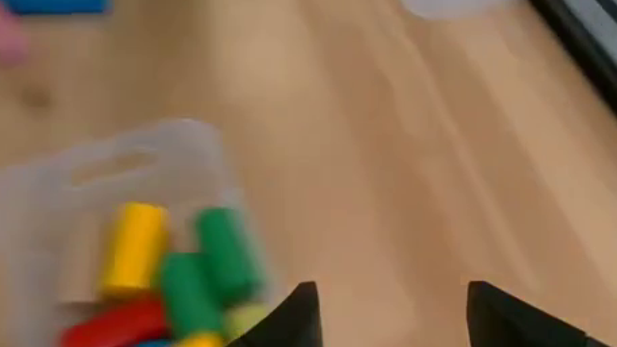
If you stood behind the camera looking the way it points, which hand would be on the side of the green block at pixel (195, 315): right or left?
left

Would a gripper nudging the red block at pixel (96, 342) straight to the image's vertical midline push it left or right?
right

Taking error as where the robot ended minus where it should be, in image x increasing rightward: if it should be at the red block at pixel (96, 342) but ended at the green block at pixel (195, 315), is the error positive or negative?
positive

